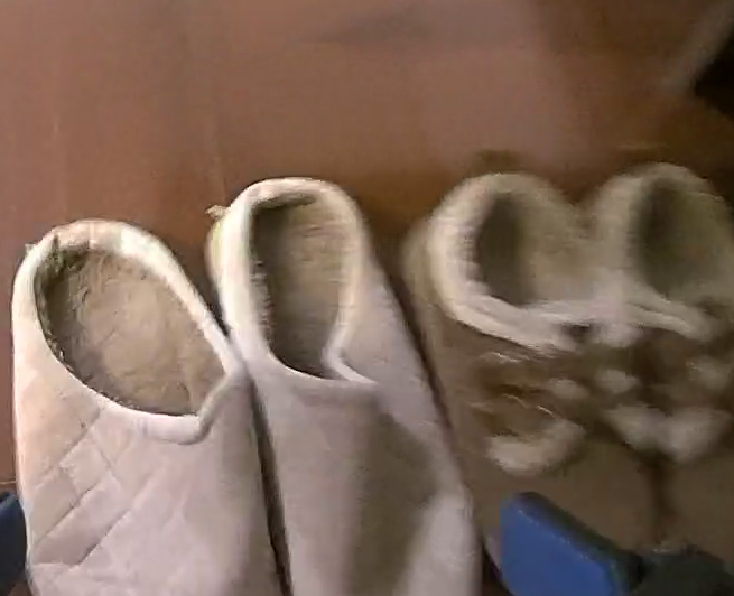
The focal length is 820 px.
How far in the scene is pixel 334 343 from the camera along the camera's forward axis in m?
0.421

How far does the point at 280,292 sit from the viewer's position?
1.451 feet

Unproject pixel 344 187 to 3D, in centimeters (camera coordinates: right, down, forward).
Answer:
(-1.3, -6.8, 51.6)

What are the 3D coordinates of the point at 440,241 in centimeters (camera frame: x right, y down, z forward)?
(3.7, -2.8, 42.1)

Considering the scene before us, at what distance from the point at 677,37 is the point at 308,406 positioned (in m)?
0.464

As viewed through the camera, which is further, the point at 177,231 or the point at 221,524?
the point at 177,231

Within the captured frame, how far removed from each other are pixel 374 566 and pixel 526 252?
17.6cm

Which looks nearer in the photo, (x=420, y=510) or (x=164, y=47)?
(x=420, y=510)

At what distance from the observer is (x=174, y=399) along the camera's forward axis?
0.399 meters

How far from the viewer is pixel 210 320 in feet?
1.349

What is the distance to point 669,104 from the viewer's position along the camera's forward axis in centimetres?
60.4

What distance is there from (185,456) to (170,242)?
0.159 meters

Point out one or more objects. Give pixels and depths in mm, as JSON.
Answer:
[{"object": "quilted grey slippers", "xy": [239, 452], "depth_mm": 367}]

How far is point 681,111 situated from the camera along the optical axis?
0.604 meters

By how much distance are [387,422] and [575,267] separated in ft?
0.434

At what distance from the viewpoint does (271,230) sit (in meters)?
0.455

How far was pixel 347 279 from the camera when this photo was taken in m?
0.439
